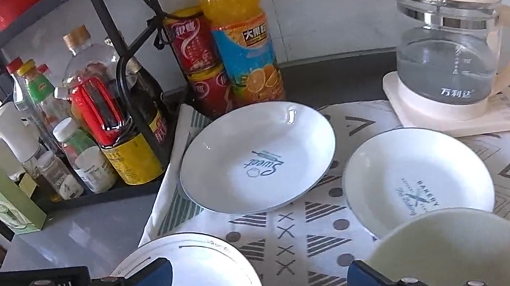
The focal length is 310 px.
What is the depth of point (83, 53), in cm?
30.8
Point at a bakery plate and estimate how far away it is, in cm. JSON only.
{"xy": [415, 180], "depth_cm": 33.0}
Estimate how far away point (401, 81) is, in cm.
38.0
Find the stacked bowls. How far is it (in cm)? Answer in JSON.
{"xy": [469, 259], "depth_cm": 19.1}
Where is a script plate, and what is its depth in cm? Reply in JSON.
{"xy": [258, 168], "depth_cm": 40.9}
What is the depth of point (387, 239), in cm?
18.9
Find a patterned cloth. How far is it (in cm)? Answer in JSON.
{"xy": [291, 247], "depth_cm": 32.0}
